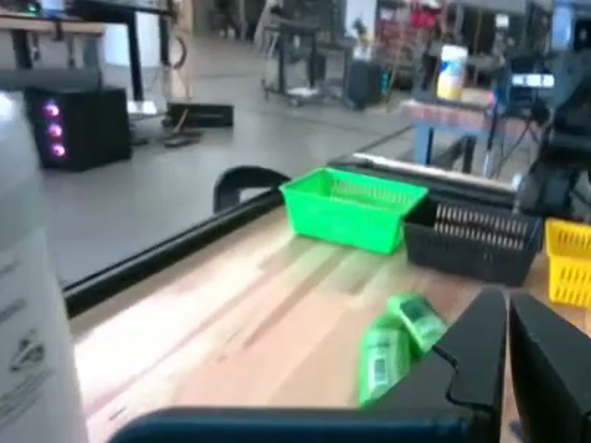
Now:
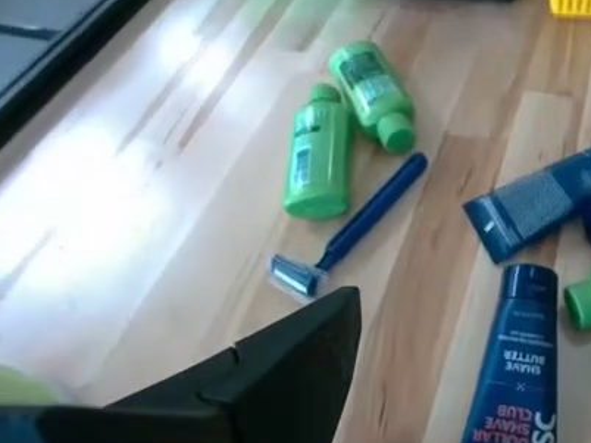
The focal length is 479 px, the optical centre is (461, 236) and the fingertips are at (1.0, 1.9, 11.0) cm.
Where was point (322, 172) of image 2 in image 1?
[397, 376]
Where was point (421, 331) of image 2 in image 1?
out of view
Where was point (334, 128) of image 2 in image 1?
[399, 348]
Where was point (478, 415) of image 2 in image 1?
out of view
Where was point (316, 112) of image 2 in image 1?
[385, 334]
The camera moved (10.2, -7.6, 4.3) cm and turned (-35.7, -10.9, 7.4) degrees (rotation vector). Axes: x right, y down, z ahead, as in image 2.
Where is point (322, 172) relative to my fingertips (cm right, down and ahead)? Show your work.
Match in image 1: (397, 376)
Lens distortion: small
Corrected for the turn = (397, 376) rotated by (35.7, 10.9, -7.4) degrees = (490, 68)
Disparity in x = 490 - 322 = 168 px
Pixels from centre = 490 - 461 = 29 px
Depth = (focal length × move right - pixels from centre × move ahead) / disparity = (479 × 10.2 - 29 × 4.3) / 168 = (4885.8 - 124.7) / 168 = 4761.1 / 168 = 28.3 cm
Right of the camera = (x - centre x) × depth / focal length = (322 - 461) × 28.3 / 479 = -8.2 cm
Down from the camera = (y - centre y) × depth / focal length = (172 - 236) × 28.3 / 479 = -3.8 cm
From the fingertips = (right, down, depth) - fingertips = (-8.2, -3.8, 28.3) - (1.0, 1.9, 11.0) = (-9.2, -5.7, 17.3) cm
Would closing now pinch that exact spot? no
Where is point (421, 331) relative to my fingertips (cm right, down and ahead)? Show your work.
Match in image 1: out of view, so can't triangulate
Estimated depth ≈ 25.5 cm
Right of the camera = (x - centre x) × depth / focal length = (421 - 461) × 25.5 / 479 = -2.1 cm
Down from the camera = (y - centre y) × depth / focal length = (331 - 236) × 25.5 / 479 = 5.1 cm
From the fingertips = (right, down, depth) - fingertips = (-2.1, 5.1, 25.5) - (1.0, 1.9, 11.0) = (-3.1, 3.2, 14.5) cm
Would closing now pinch that exact spot? no
